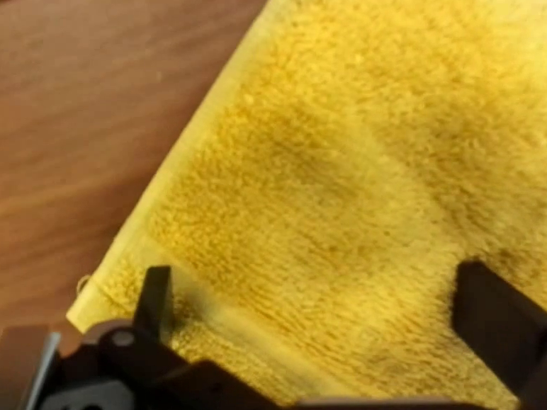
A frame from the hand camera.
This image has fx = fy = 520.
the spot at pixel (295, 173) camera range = 6.2 in.
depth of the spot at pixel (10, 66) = 6.0 in.
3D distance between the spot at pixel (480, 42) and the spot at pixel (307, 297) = 3.5 in.
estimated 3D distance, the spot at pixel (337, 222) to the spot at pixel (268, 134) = 1.3 in.
